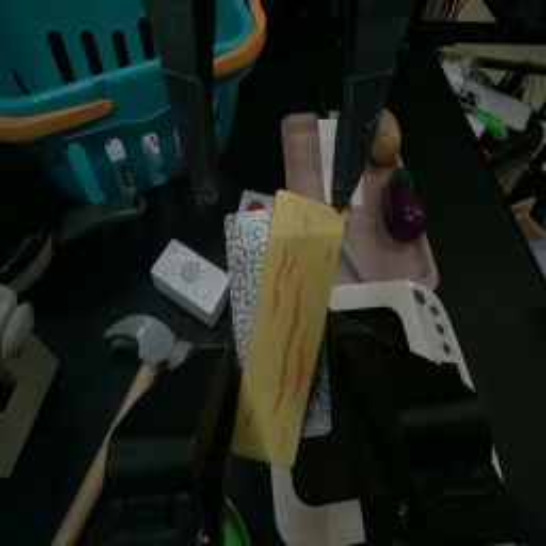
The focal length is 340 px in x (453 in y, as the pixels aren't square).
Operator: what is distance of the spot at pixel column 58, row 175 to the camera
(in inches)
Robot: 12.0 inches
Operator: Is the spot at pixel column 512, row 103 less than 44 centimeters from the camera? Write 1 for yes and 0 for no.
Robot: 0
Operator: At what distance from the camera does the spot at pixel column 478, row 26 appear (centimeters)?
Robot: 60.0 centimeters
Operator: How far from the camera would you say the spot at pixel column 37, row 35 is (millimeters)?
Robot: 350 millimeters
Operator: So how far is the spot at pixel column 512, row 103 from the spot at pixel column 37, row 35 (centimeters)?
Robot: 94.5 centimeters
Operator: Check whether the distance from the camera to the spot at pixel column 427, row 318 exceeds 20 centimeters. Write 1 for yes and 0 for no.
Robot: 1
